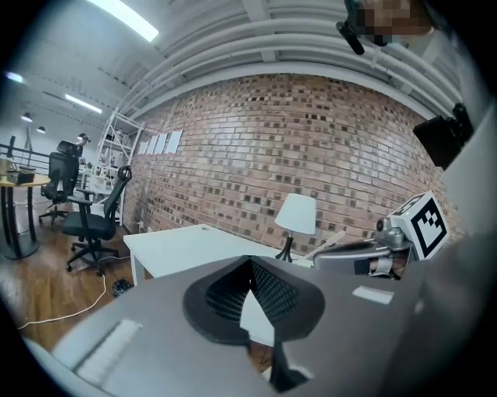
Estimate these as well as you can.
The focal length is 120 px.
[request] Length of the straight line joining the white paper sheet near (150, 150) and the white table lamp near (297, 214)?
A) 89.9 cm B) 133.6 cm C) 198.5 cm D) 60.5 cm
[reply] C
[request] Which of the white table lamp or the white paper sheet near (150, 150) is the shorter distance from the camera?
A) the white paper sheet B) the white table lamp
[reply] B
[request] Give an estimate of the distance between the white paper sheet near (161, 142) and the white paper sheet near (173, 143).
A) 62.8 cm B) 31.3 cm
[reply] B
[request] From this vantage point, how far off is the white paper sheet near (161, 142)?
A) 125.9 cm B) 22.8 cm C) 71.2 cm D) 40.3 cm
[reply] A
